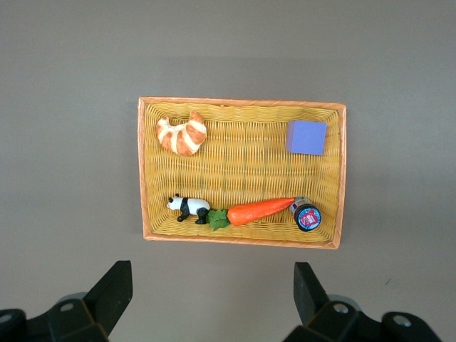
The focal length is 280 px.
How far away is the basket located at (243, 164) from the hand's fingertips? 438 mm
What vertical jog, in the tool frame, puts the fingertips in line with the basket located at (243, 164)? up: 46 mm
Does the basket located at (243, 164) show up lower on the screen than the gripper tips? no
